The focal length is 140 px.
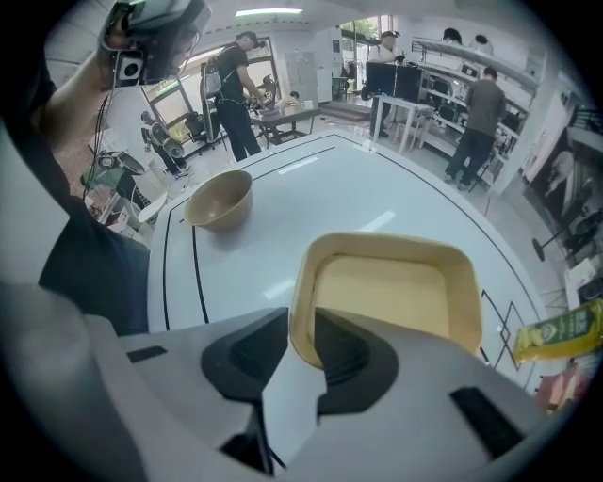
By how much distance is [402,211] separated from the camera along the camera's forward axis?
0.187 meters

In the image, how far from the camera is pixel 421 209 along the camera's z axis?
18.2cm

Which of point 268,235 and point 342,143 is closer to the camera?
point 268,235

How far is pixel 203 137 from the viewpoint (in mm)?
2742

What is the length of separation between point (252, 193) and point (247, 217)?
0.062 metres

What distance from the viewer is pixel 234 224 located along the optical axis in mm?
193

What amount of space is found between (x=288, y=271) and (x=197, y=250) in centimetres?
15.9

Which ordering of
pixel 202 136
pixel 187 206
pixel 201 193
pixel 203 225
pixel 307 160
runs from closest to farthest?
1. pixel 203 225
2. pixel 187 206
3. pixel 201 193
4. pixel 307 160
5. pixel 202 136

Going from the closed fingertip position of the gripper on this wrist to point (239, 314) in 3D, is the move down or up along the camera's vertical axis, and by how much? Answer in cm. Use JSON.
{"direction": "down", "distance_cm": 3.6}

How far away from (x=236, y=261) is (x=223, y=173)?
0.496 feet

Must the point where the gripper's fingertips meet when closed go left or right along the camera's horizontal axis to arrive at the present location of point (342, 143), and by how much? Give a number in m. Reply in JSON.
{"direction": "right", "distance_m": 0.117}

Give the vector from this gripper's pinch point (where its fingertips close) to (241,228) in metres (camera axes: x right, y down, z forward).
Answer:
(-0.086, -0.068, 0.106)

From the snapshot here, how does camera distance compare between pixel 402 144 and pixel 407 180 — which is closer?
pixel 407 180

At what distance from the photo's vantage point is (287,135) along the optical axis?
63.58 inches

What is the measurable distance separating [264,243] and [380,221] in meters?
0.166

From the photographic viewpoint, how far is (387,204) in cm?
19.8

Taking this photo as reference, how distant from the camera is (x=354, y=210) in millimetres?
202

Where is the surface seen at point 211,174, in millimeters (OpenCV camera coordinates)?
(-1578, -1123, 2138)

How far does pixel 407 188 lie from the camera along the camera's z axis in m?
0.209

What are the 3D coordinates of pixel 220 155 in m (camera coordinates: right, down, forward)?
(-1.713, -1.766, 2.550)

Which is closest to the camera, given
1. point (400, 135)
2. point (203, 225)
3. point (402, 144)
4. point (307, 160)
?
point (203, 225)

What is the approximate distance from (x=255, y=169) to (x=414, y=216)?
328 mm

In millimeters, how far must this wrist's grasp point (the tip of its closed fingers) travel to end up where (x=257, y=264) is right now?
88

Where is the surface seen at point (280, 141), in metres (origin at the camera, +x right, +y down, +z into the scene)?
(-0.226, -1.056, 1.368)

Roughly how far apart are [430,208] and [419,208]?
2.1cm

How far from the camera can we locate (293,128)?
1.626 m

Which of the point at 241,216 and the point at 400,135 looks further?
the point at 400,135
